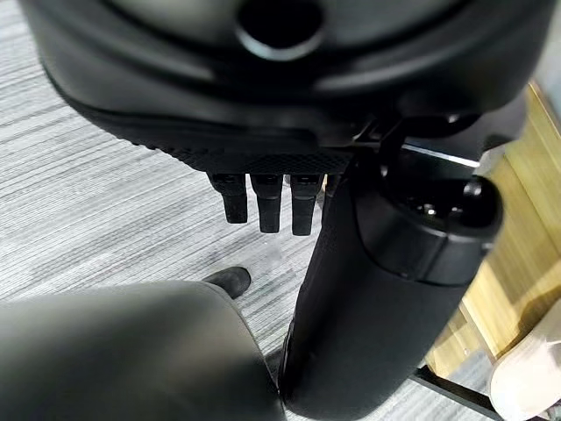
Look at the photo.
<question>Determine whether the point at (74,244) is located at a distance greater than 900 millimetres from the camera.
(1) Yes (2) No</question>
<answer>(2) No</answer>
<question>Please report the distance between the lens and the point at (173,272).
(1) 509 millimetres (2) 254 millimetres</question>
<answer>(1) 509 millimetres</answer>
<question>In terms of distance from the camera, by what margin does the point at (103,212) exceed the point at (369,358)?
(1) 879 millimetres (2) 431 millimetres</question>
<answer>(2) 431 millimetres</answer>
